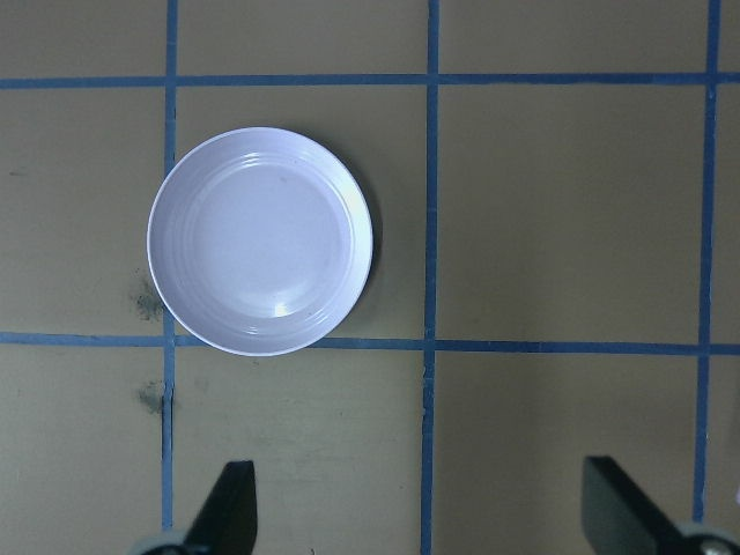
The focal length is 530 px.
The plate lies at roughly 480 mm from the camera.
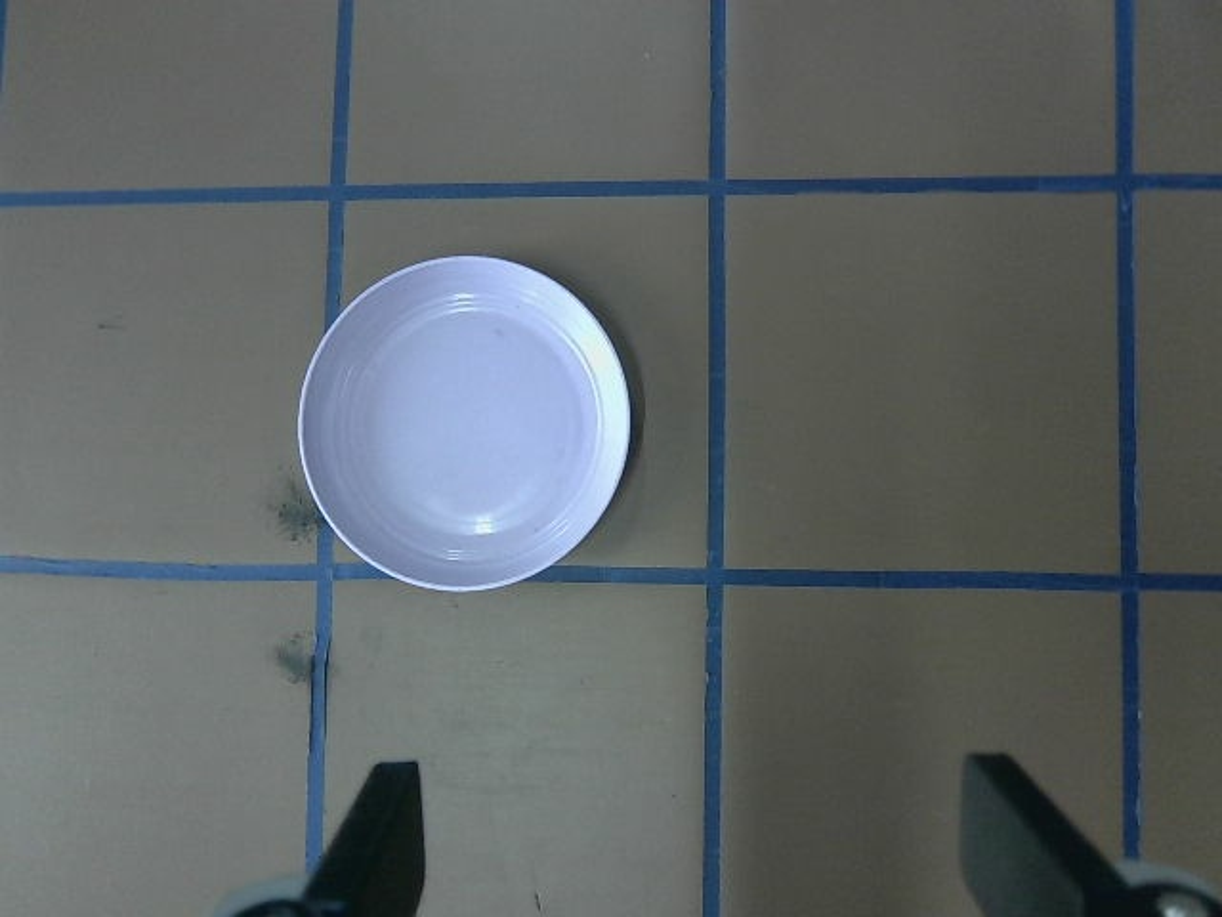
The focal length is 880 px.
The plate lies at roughly 529 mm from the camera.
